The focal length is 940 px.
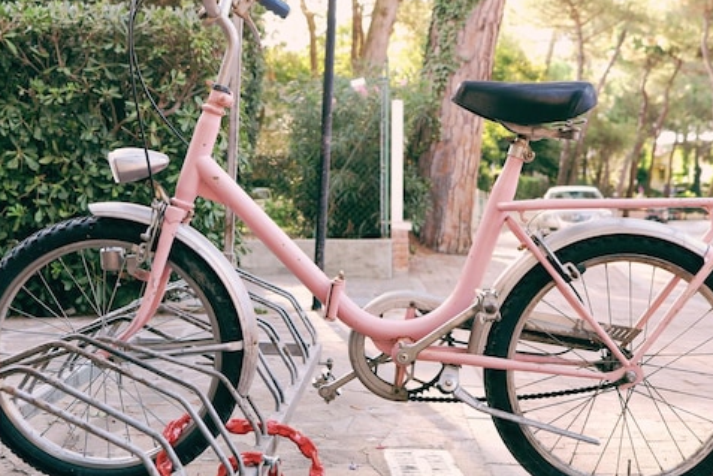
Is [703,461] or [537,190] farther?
[537,190]

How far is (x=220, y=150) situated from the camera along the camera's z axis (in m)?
6.35

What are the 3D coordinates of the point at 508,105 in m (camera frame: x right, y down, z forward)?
(0.45, -0.39, 2.79)

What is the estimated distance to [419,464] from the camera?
11.0 feet

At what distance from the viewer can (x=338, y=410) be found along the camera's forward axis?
4231mm

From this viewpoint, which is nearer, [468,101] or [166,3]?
[468,101]

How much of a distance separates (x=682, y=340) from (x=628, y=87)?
162 feet

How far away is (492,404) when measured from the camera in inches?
115

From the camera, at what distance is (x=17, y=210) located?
6.41 metres

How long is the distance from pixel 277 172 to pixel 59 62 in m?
5.34

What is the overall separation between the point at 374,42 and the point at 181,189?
17.0 metres

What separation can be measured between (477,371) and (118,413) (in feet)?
9.61

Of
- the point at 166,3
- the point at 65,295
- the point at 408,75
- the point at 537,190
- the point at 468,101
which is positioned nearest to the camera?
the point at 468,101

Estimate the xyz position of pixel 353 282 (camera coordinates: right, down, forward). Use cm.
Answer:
(-3, 48, 1015)

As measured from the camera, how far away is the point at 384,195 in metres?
11.1

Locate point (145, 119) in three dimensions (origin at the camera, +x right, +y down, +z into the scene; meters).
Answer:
(-1.50, -0.85, 6.75)

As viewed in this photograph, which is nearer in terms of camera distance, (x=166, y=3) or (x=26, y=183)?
(x=26, y=183)

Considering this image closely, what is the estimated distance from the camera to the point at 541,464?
2.90 meters

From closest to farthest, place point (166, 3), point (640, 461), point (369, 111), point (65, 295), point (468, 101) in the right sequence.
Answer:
point (468, 101), point (640, 461), point (65, 295), point (166, 3), point (369, 111)

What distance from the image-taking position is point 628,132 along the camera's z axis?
54965 mm

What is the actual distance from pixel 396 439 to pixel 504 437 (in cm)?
86

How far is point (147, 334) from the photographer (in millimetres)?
3646

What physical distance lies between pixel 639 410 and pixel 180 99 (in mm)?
4013
